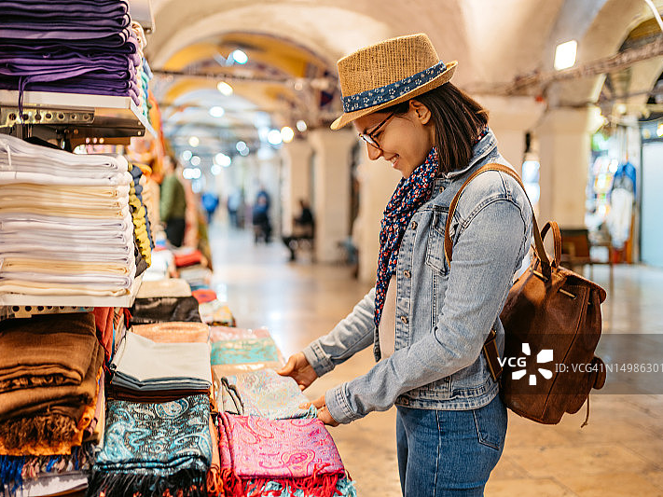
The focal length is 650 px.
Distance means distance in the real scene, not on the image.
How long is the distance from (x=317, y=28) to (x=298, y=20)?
332 mm

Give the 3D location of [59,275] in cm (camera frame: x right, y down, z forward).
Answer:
(-66, 7, 156)

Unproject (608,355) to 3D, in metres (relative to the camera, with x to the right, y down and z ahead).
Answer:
(2.66, 1.03, 6.28)

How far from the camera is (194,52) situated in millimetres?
14369

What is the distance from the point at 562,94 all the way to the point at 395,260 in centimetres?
814

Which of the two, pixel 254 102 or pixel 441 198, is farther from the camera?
pixel 254 102

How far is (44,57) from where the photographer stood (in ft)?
4.80

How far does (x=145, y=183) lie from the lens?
97.2 inches

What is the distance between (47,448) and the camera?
1.43 m

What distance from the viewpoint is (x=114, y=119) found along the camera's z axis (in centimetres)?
198

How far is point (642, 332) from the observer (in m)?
7.39

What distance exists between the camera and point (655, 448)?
4130 mm

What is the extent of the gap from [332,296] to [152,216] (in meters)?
6.58

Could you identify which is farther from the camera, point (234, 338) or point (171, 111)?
point (171, 111)

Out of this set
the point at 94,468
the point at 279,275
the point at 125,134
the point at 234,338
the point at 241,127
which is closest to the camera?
the point at 94,468

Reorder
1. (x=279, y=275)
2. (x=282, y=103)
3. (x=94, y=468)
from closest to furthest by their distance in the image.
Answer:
(x=94, y=468) → (x=279, y=275) → (x=282, y=103)

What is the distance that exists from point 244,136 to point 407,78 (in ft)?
84.8

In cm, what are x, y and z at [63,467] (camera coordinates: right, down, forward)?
(-61, 50, 147)

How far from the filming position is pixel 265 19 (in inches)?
412

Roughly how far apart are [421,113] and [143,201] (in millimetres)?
1120

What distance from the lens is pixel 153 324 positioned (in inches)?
122

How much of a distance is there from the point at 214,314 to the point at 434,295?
2679mm

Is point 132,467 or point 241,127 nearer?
point 132,467
